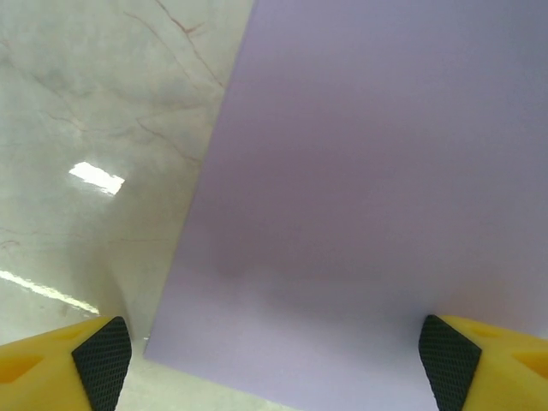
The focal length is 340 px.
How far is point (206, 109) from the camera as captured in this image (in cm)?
7.4

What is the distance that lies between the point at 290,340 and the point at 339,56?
0.246 feet

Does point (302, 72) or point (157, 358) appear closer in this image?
point (302, 72)

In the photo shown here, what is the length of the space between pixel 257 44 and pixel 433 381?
0.307 feet

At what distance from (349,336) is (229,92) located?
7.3cm

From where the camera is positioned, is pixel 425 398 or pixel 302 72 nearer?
pixel 302 72

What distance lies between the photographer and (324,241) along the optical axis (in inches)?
3.34

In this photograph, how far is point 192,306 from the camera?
93 millimetres

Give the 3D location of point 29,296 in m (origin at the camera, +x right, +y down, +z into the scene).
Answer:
(-0.067, 0.025, 0.093)

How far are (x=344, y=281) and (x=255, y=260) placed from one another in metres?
0.024

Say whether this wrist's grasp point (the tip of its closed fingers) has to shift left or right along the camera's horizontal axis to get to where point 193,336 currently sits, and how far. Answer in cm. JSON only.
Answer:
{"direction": "left", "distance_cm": 2.3}

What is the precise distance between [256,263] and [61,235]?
0.167 ft

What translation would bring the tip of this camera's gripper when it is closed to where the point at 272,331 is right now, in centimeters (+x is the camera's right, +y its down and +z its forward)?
(-0.1, 0.0, 0.2)

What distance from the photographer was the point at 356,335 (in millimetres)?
95

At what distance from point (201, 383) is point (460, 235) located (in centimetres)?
8.5

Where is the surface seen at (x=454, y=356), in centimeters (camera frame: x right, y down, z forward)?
(4.3, 3.5, 7.8)

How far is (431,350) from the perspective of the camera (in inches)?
3.49

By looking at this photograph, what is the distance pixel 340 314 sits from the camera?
0.092 meters

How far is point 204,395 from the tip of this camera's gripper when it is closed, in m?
0.034

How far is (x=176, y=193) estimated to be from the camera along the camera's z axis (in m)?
0.081

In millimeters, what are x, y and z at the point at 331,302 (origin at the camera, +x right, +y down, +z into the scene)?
(17, 26, 91)

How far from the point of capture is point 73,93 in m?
0.074

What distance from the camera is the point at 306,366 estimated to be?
99mm

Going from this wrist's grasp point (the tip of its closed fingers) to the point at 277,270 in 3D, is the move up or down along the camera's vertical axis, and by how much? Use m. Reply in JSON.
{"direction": "up", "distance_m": 0.018}

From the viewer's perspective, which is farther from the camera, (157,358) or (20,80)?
(157,358)
